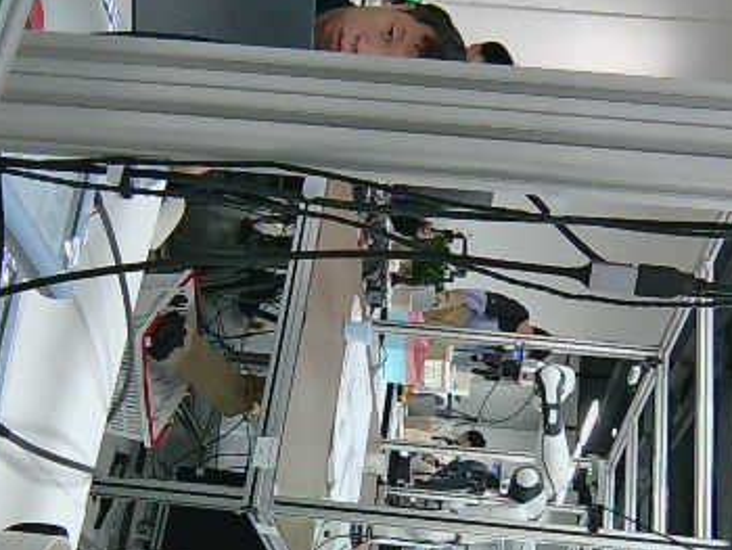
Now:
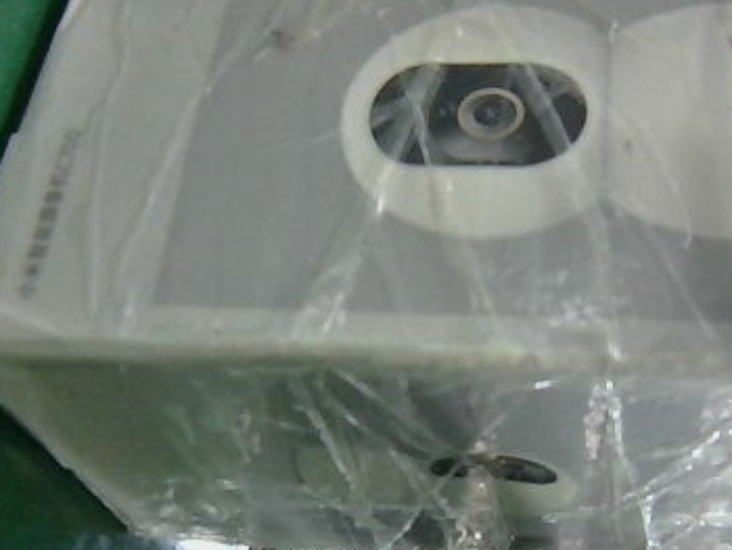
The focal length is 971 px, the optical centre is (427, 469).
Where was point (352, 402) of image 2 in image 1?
out of view
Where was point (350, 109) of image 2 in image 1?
out of view
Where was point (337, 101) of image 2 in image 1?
out of view
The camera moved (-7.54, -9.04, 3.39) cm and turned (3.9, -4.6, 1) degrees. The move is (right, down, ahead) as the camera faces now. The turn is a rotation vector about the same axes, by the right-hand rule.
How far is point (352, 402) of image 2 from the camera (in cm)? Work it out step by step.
In image 1: out of view, so can't triangulate
Depth: about 12.1 cm
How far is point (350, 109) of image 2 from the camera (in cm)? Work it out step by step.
In image 1: out of view, so can't triangulate
Depth: about 12.5 cm
